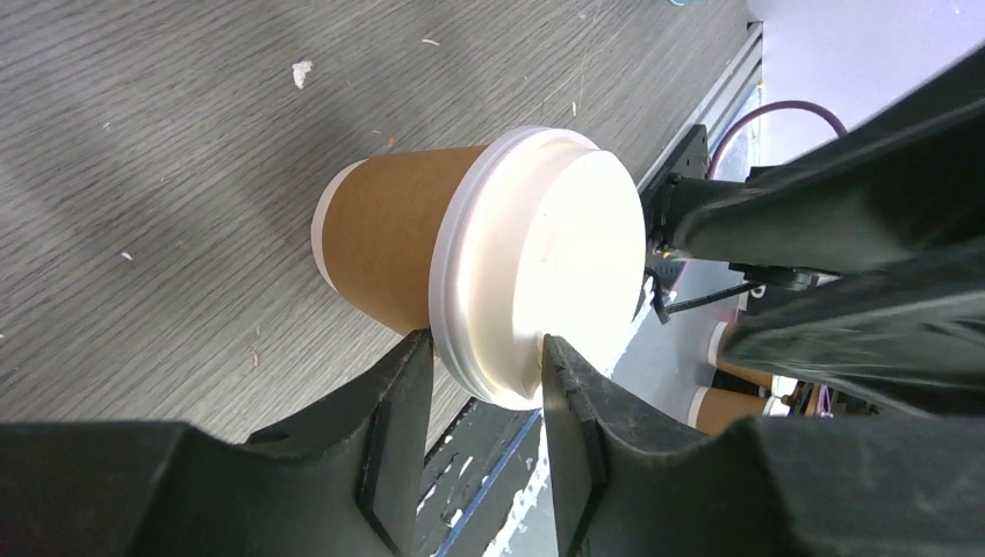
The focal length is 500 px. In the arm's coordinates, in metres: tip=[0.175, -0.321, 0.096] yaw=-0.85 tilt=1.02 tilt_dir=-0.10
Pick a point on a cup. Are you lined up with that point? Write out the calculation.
Cup: at (480, 240)
Spot straight below the gripper: (356, 302)
Gap right in the picture ≈ -0.011 m (measured parallel to the ground, though from here the point appears right of the landing spot)
Gap up in the picture ≈ 0.033 m
Picture right, in the arm's axes = (cos(yaw), sin(yaw)) = (cos(-0.85), sin(-0.85)) = (0.660, -0.751)
Picture up, in the arm's axes = (-sin(yaw), cos(yaw)) = (0.751, 0.660)
Move = gap right × picture right + gap up × picture up = -0.011 × (0.660, -0.751) + 0.033 × (0.751, 0.660) = (0.018, 0.030) m
New position = tip + move = (0.175, -0.321) + (0.018, 0.030) = (0.193, -0.291) m
Length of the move = √(0.018² + 0.030²) = 0.035 m
Lined up (within 0.02 m)? 0.035 ≥ 0.02, so no
